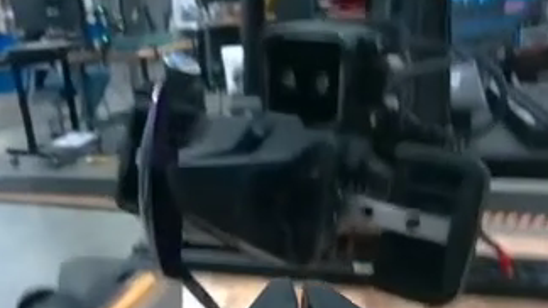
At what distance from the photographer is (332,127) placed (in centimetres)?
26.4

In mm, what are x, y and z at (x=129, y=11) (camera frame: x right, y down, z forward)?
(-1402, -1370, 5371)

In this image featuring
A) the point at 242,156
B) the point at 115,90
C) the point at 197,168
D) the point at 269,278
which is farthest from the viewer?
the point at 115,90

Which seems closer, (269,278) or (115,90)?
(269,278)

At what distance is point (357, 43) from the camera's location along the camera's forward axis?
0.255m

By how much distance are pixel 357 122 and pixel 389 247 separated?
6.5 cm

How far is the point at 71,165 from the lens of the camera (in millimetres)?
4399

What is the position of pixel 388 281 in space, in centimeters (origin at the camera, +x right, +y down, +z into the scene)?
(4.7, 5.3, 22.4)

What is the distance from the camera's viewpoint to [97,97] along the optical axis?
16.208 ft

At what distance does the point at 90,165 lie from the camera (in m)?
4.373

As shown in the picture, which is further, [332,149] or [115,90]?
[115,90]

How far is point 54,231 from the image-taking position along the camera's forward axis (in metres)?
3.101

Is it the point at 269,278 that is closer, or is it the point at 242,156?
the point at 242,156

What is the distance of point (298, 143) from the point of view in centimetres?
23.2

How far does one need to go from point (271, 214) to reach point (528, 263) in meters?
0.498

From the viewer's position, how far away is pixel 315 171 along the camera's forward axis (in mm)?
230

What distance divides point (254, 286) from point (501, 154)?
0.524 meters

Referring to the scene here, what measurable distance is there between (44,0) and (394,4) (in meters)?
4.266

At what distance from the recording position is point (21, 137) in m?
5.012

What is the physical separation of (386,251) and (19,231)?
3315 millimetres

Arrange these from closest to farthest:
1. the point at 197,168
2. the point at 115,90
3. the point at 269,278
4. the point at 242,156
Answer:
1. the point at 197,168
2. the point at 242,156
3. the point at 269,278
4. the point at 115,90

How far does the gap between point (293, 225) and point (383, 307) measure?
395 millimetres

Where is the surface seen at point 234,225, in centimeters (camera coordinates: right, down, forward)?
(-1.6, 2.9, 21.5)
